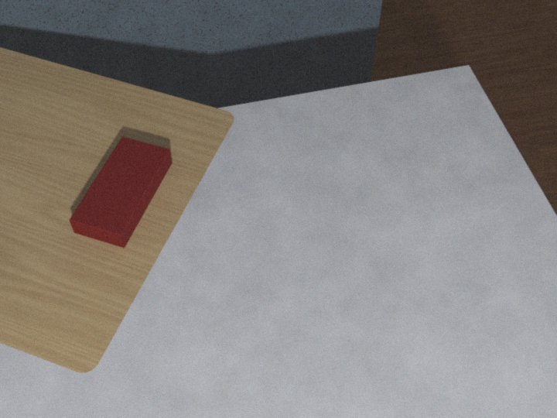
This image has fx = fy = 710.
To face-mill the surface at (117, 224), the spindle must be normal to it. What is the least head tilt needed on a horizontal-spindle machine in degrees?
90

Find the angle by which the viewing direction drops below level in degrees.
54

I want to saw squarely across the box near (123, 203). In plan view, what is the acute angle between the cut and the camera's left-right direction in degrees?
18

